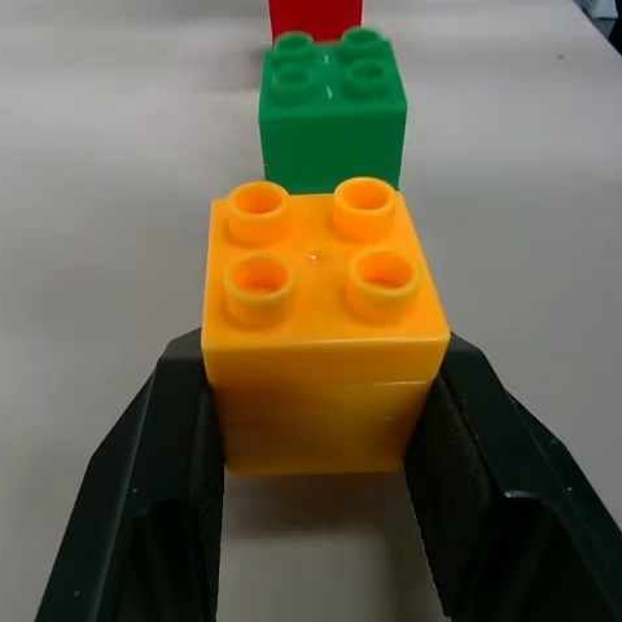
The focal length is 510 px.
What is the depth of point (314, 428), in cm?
7.9
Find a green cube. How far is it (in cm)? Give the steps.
Location: (333, 103)
Endpoints: (260, 115), (406, 106)
Apparent size = sqrt((406 - 260)**2 + (115 - 106)**2) = 146 px
Real size ~ 3.1 cm
Depth = focal length * real size / apparent size = 510 * 3.1 / 146 = 10.8 cm
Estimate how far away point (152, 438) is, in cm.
6.4
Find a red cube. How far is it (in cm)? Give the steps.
Location: (322, 20)
Endpoints: (271, 20), (360, 20)
Apparent size = 360 - 271 = 89 px
Real size ~ 3.0 cm
Depth = focal length * real size / apparent size = 510 * 3.0 / 89 = 17.2 cm
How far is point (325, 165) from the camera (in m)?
0.118
